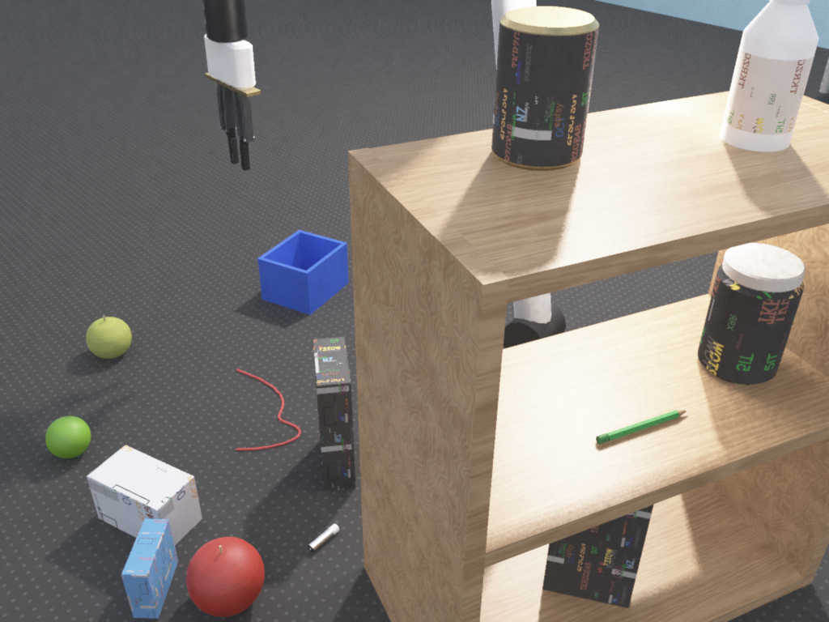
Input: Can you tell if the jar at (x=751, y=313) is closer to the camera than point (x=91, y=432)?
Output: yes
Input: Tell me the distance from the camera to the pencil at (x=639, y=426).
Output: 0.74 m
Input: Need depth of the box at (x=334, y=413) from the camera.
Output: 0.98 m
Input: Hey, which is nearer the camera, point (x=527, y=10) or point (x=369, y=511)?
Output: point (x=527, y=10)
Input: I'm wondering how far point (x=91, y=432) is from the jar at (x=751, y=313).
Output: 0.88 m
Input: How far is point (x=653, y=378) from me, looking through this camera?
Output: 0.82 m
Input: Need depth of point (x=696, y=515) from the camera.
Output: 0.99 m
